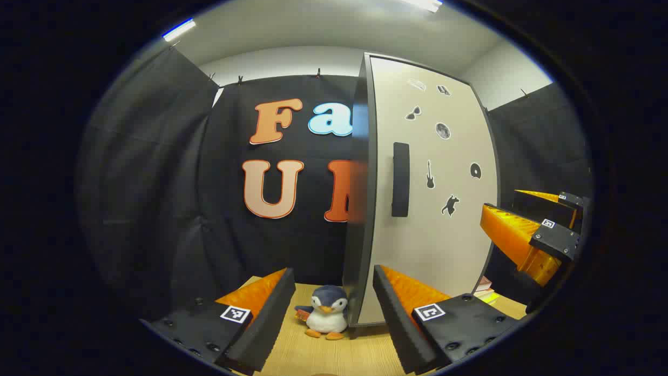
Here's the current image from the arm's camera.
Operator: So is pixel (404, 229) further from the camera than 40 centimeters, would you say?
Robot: Nope.
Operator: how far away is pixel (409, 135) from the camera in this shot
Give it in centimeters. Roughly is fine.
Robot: 31 centimeters.
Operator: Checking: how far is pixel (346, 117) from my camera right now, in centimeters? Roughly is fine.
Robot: 83 centimeters.
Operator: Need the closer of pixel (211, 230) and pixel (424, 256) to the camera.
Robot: Pixel (424, 256).
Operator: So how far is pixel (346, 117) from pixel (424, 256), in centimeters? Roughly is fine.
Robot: 80 centimeters.
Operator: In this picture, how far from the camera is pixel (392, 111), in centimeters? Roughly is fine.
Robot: 32 centimeters.
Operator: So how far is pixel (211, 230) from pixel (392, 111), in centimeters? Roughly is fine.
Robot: 99 centimeters.
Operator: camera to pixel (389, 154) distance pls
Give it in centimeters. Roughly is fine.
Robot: 31 centimeters.
